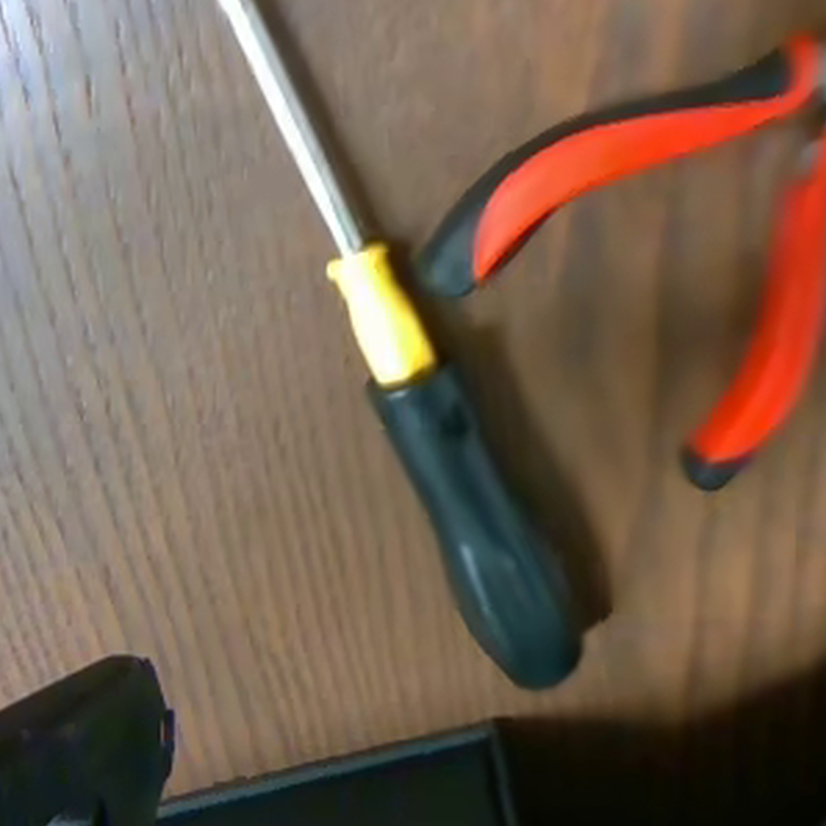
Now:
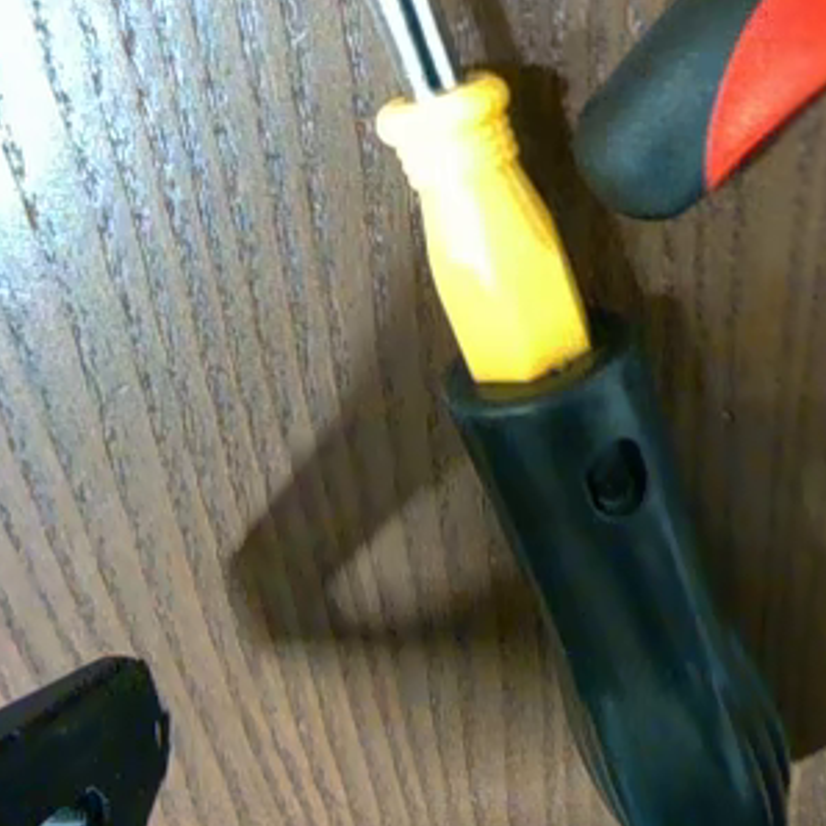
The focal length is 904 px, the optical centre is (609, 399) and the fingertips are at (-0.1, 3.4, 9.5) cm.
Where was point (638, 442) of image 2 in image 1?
[462, 405]
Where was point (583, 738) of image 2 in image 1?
[457, 593]
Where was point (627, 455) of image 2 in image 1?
[457, 412]
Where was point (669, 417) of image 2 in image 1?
[482, 405]
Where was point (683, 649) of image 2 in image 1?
[500, 520]
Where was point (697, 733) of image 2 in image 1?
[511, 561]
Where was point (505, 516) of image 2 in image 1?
[396, 453]
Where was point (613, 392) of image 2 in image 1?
[448, 380]
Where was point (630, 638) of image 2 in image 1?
[468, 513]
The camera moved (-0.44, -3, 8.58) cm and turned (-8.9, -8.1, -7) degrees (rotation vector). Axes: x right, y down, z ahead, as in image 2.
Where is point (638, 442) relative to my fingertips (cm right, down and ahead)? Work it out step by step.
In image 1: (462, 405)
Lens distortion: small
With the camera's turn undone = (462, 405) rotated by (8.9, 8.1, 7) degrees = (599, 254)
Parallax in y = 254 - 442 = -188 px
Pixels from centre = 254 - 399 = -145 px
Depth = (focal length * move down - pixels from centre * move ahead) / parallax = (904 * (-3) - (-145) * 8.58) / (-188) = (-2712 - (-1244.1)) / (-188) = -1467.9 / (-188) = 7.8 cm
Right of the camera = (x - centre x) * depth / focal length = (638 - 609) * 7.8 / 904 = 0.3 cm
Down from the camera = (y - centre y) * depth / focal length = (442 - 399) * 7.8 / 904 = 0.4 cm
From the fingertips = (right, down, depth) - fingertips = (0.3, 0.4, 7.8) - (-0.1, 3.4, 9.5) = (0.4, -3.0, -1.7) cm
Is that point where the fingertips would close? no
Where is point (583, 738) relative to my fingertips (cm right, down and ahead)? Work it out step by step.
In image 1: (457, 593)
Lens distortion: small
With the camera's turn undone = (457, 593) rotated by (8.9, 8.1, 7) degrees = (575, 437)
Parallax in y = 437 - 738 = -301 px
Pixels from centre = 437 - 399 = 38 px
Depth = (focal length * move down - pixels from centre * move ahead) / parallax = (904 * (-3) - 38 * 8.58) / (-301) = (-2712 - 326.04) / (-301) = -3038.04 / (-301) = 10.1 cm
Right of the camera = (x - centre x) * depth / focal length = (583 - 609) * 10.1 / 904 = -0.3 cm
Down from the camera = (y - centre y) * depth / focal length = (738 - 399) * 10.1 / 904 = 3.8 cm
From the fingertips = (right, down, depth) - fingertips = (-0.3, 3.8, 10.1) - (-0.1, 3.4, 9.5) = (-0.2, 0.4, 0.6) cm
Is that point where the fingertips would close? yes
